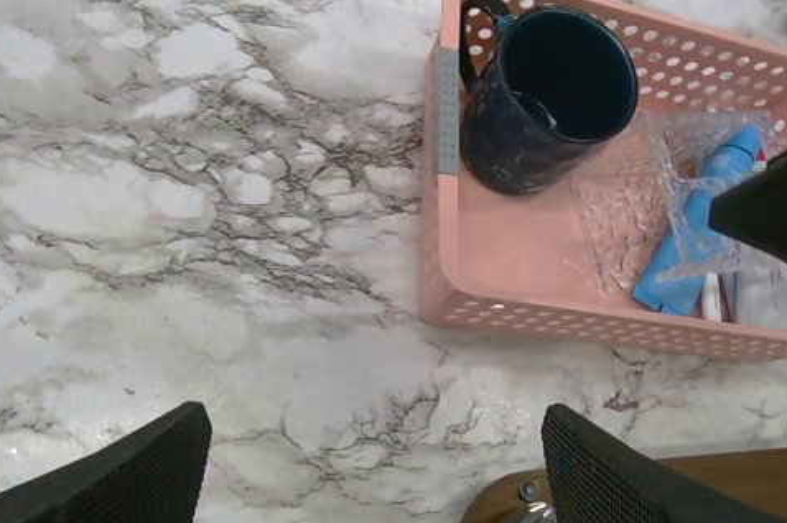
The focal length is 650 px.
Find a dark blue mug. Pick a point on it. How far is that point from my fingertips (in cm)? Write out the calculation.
Where the fingertips would meet: at (374, 418), depth ≈ 14.9 cm
Dark blue mug: at (557, 91), depth ≈ 43.6 cm
Ahead = object depth - fingertip depth = 43.6 - 14.9 = 28.7 cm
Right of the fingertips ≈ 11.1 cm
Down from the fingertips ≈ -18.5 cm
Distance = √(ahead² + right² + down²) = √(28.7² + 11.1² + (-18.5)²) = 35.9 cm
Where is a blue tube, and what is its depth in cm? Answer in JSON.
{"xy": [674, 296], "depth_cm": 44.1}
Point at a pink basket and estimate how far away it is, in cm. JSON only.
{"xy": [506, 262], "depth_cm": 42.7}
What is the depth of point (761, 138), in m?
0.458
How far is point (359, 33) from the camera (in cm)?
44.3
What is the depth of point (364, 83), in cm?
43.4
